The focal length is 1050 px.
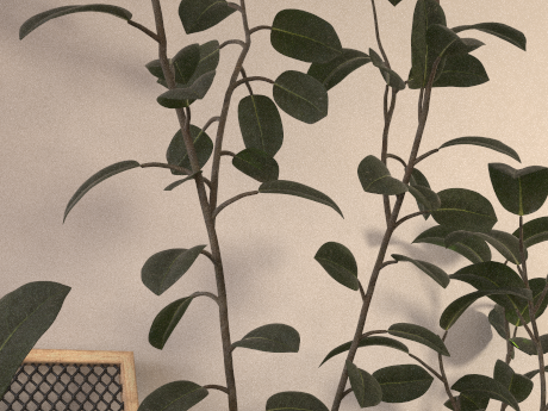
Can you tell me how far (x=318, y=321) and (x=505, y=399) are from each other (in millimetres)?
562

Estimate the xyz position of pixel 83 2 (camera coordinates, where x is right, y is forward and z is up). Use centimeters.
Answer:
(-43, 256, 46)

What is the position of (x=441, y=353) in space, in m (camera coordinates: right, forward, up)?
(0.34, 2.14, -0.30)

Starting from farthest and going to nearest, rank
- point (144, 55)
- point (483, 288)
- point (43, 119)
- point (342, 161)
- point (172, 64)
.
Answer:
point (342, 161) > point (144, 55) > point (43, 119) > point (483, 288) > point (172, 64)

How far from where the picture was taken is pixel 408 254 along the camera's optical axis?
2.85 meters

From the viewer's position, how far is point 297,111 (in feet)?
6.59

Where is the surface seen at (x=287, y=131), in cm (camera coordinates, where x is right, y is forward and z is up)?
(4, 275, 19)

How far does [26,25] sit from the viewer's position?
5.47 feet

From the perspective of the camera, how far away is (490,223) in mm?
2181

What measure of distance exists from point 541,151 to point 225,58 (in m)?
1.06

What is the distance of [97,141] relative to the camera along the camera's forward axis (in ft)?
8.18

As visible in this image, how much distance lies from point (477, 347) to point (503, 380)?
312mm

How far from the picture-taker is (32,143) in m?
2.42

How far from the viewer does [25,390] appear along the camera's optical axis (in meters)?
2.20

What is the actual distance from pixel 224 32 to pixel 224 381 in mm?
874

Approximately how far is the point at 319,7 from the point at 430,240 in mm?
684

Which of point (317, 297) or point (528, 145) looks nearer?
point (317, 297)

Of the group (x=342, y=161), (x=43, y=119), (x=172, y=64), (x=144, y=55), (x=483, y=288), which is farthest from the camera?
(x=342, y=161)

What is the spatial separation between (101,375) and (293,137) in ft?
2.72

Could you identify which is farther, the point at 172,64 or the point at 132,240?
the point at 132,240

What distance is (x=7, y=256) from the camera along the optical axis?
7.64 ft

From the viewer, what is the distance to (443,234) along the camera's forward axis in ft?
9.06

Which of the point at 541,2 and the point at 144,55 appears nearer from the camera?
the point at 144,55
